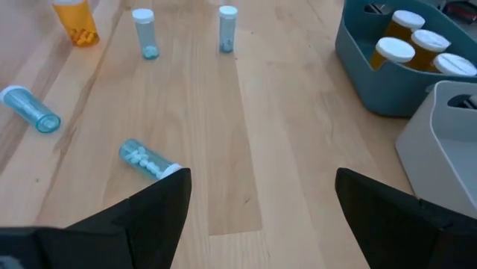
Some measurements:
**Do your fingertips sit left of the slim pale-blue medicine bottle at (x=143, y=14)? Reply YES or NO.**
NO

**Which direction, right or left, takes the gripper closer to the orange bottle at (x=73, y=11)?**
left

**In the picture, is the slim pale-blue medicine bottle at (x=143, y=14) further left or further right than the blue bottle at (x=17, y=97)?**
right

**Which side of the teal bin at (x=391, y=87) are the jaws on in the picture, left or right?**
left

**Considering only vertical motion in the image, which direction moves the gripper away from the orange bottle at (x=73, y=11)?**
down

